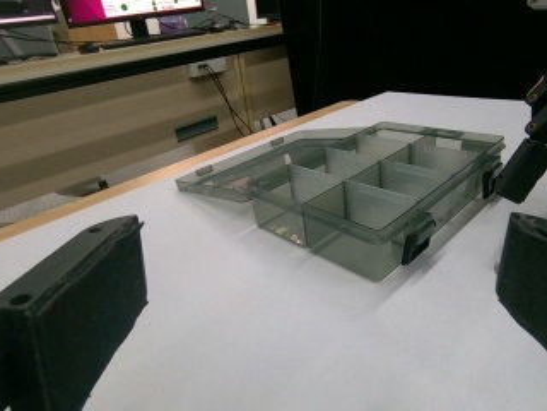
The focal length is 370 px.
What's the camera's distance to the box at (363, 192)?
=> About 269mm
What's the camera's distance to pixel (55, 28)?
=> About 1568mm
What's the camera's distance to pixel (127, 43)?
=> About 1346mm
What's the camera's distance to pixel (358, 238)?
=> About 222mm
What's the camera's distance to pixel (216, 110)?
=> About 1540mm
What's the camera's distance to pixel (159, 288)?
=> About 257mm
